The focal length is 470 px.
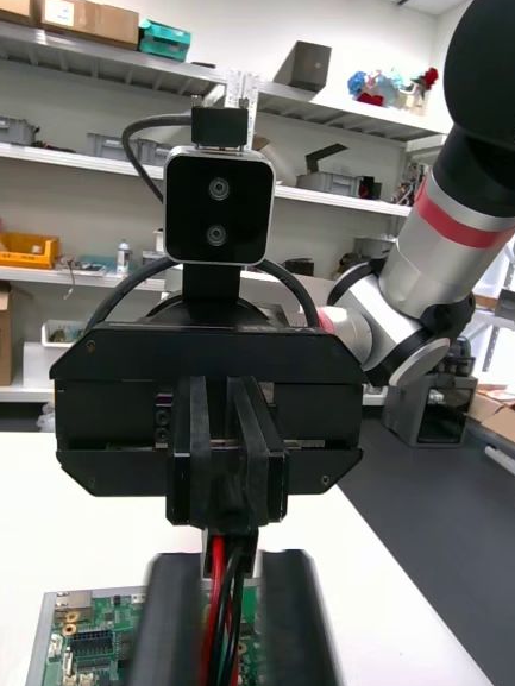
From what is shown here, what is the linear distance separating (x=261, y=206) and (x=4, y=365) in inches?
98.40

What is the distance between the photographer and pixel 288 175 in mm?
2842

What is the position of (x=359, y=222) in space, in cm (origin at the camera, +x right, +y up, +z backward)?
(69.1, 81.3, -319.9)

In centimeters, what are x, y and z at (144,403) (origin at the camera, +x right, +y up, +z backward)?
(-4.1, -2.2, -16.6)

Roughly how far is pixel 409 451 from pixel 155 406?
2.966 meters

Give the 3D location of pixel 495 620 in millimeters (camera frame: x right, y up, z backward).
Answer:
(817, -954, -1585)

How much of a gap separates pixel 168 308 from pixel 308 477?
95 mm

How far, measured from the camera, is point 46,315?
2519 millimetres

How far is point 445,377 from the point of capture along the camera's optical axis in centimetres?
294.5

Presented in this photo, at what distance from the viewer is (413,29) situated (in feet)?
9.489

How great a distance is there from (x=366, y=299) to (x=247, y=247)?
242 mm

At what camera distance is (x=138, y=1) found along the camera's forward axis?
7.888ft

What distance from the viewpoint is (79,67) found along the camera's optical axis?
227.3 cm

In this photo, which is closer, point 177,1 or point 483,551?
point 483,551

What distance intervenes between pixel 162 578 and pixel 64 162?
2.409 metres

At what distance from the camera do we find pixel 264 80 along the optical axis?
235.9cm

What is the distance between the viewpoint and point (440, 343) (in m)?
0.398

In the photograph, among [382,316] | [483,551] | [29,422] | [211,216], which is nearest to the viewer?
[211,216]

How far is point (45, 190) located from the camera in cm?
246.0

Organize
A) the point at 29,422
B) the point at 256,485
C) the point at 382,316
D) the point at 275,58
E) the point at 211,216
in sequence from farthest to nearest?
the point at 275,58, the point at 29,422, the point at 382,316, the point at 211,216, the point at 256,485

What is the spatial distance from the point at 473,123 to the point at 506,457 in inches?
115.00

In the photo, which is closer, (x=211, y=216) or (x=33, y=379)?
(x=211, y=216)

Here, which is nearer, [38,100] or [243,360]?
[243,360]
